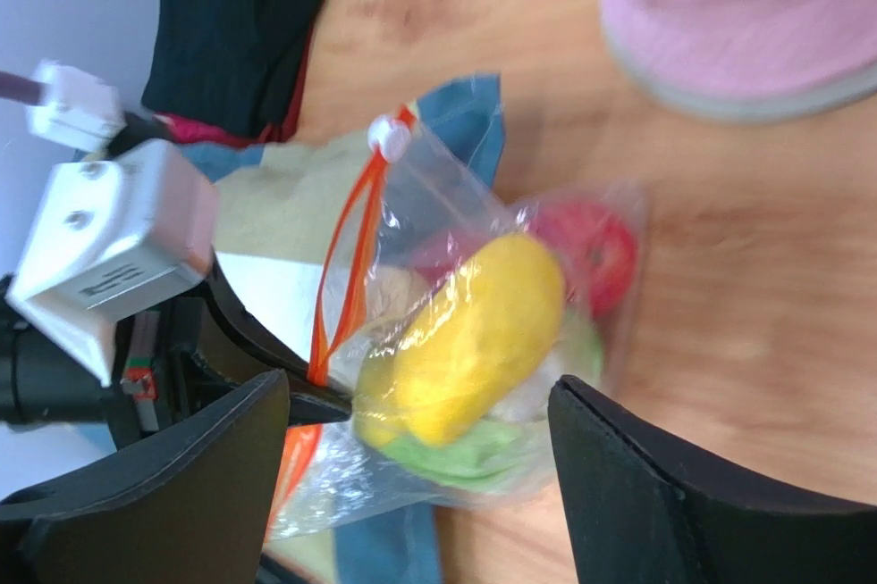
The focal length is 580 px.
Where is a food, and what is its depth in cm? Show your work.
Position in the image: (473, 346)
Edges: (396, 411), (557, 263)
Span in pixels = √((557 − 396)² + (411 − 263)²) = 219 px
Actual span ≈ 10.9 cm
Depth = focal length × actual span ÷ span in pixels = 580 × 10.9 ÷ 219 = 28.9 cm
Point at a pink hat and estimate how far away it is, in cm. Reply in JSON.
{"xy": [723, 47], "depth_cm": 32.6}
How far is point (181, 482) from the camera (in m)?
0.086
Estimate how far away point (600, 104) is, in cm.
41.8
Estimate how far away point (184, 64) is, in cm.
71.4
